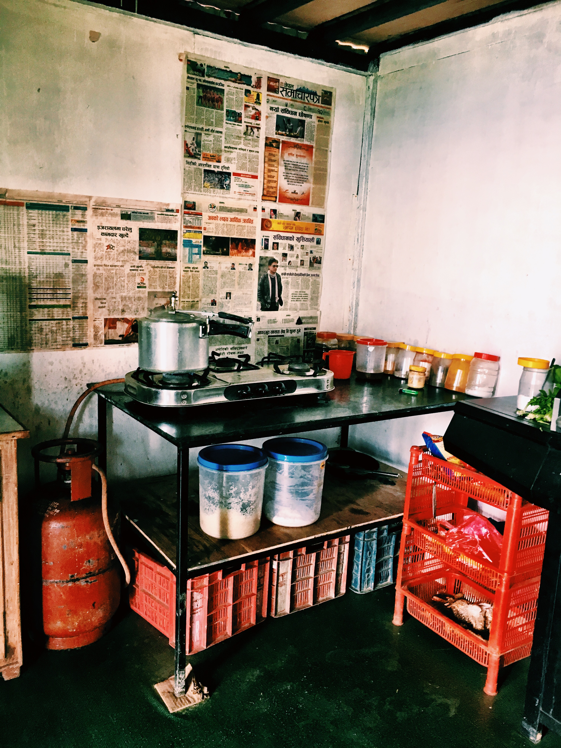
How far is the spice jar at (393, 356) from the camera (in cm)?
274.0
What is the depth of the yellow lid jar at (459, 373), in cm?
245.9
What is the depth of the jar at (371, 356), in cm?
260.4
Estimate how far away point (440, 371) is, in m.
2.486
